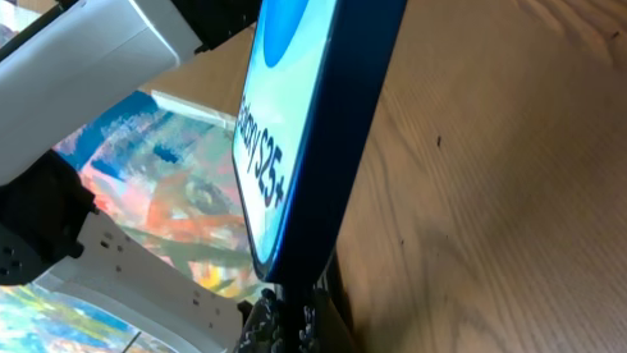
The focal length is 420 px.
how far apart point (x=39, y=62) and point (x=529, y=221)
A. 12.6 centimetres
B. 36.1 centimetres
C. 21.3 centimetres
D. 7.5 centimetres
B. 36.1 centimetres
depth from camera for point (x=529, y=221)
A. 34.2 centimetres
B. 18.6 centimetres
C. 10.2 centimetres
A. 34.2 centimetres
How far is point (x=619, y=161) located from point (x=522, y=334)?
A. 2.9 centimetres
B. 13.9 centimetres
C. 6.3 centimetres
B. 13.9 centimetres
